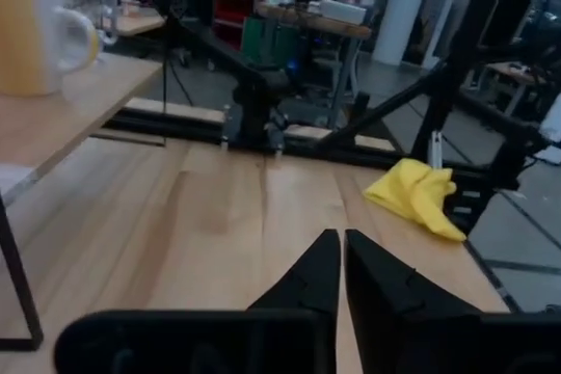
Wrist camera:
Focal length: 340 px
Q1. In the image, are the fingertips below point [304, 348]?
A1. no

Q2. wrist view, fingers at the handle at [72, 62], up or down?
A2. up

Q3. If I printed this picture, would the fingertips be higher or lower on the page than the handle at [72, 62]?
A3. lower

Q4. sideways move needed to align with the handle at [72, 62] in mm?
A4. 275 millimetres left

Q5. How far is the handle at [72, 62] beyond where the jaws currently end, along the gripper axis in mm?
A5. 287 millimetres

